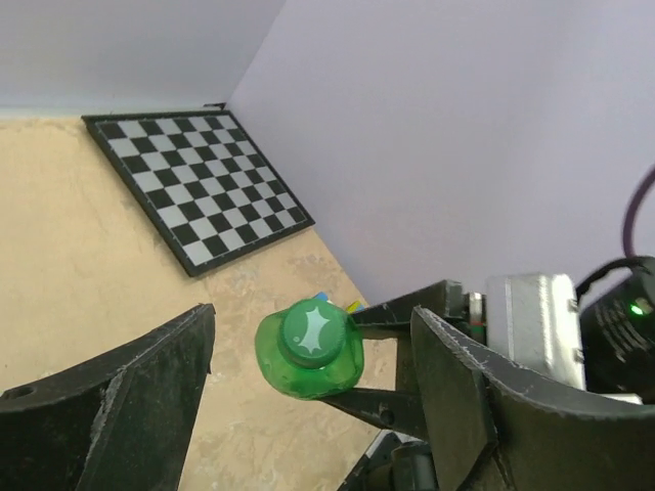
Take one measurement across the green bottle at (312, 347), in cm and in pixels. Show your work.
Physical span: about 6.2 cm
Edge pixels: (258, 362), (361, 335)
Apparent span = sqrt((361 - 258)^2 + (362 - 335)^2) = 106 px
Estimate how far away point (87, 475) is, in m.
0.070
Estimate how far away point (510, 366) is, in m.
0.090
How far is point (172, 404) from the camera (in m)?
0.107
